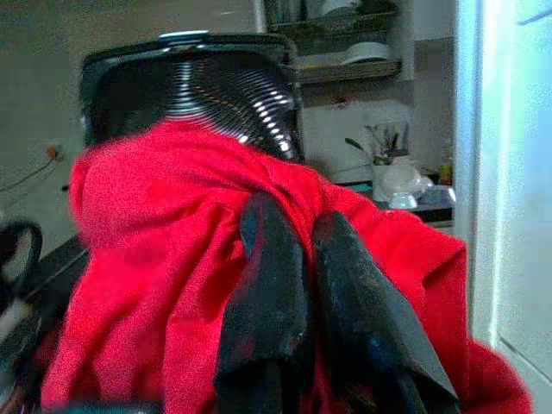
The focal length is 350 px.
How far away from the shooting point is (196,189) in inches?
4.31

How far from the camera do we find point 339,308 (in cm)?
6.2

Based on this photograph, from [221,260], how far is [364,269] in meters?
0.043

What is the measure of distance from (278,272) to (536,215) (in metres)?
0.318

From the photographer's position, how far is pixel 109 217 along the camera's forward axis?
0.110 m

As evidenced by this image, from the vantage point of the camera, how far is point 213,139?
0.114m

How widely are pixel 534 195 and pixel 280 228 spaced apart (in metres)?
0.305

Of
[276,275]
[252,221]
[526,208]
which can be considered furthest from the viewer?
[526,208]

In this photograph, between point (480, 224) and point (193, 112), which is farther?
point (193, 112)

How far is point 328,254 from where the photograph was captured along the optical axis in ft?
0.237

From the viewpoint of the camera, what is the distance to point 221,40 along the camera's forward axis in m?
0.706

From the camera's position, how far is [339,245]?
0.073 metres

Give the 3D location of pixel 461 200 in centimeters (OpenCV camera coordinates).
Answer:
(17.1, -0.2, 31.9)

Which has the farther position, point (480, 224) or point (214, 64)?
point (214, 64)

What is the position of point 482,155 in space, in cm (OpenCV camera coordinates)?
(18.1, -4.1, 30.5)

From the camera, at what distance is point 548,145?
10.65 inches

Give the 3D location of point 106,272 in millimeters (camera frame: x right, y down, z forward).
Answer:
(-53, 22, 109)

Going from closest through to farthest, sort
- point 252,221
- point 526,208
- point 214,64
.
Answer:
point 252,221 < point 526,208 < point 214,64

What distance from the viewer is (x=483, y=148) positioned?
11.97 inches

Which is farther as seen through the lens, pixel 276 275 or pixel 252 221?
pixel 252 221

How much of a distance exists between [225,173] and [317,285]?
0.052 m

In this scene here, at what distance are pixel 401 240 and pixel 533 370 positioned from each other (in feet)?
1.003
